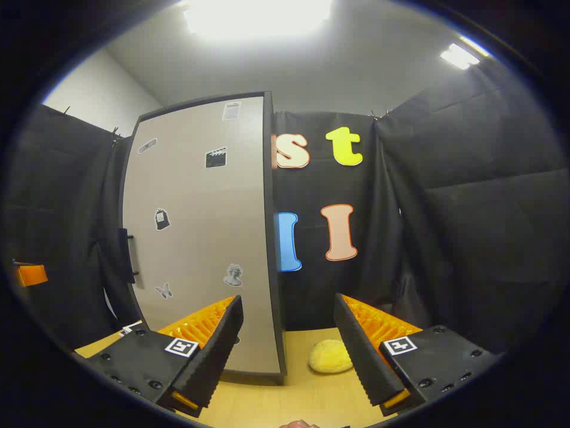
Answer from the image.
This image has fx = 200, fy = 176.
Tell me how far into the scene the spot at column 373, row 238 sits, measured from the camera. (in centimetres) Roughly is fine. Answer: About 86 centimetres
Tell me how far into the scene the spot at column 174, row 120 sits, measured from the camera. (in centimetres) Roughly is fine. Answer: About 36 centimetres
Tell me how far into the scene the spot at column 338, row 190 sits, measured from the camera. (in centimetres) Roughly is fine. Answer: About 93 centimetres
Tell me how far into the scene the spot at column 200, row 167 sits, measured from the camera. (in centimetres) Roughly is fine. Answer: About 35 centimetres
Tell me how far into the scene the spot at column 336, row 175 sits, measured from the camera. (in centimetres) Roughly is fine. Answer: About 94 centimetres
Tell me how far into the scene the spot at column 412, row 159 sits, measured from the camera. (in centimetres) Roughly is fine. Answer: About 66 centimetres
